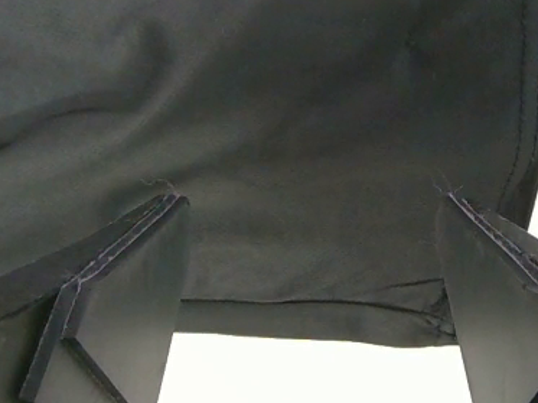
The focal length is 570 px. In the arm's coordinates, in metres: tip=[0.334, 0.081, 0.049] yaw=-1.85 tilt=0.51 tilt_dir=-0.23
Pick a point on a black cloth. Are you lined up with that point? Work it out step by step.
Black cloth: at (270, 2)
Where the gripper would land: (309, 138)
Gap right in the picture ≈ -0.012 m
Gap up in the picture ≈ 0.045 m
Picture right, in the arm's axes = (cos(yaw), sin(yaw)) = (cos(-1.85), sin(-1.85)) = (-0.276, -0.961)
Picture up, in the arm's axes = (-sin(yaw), cos(yaw)) = (0.961, -0.276)
Move = gap right · picture right + gap up · picture up = -0.012 · (-0.276, -0.961) + 0.045 · (0.961, -0.276) = (0.047, -0.001) m
Goal = tip + move = (0.334, 0.081) + (0.047, -0.001) = (0.381, 0.080) m
Length of the move = √(0.047² + (-0.001)²) = 0.047 m
Lined up (within 0.02 m)? 0.047 ≥ 0.02, so no
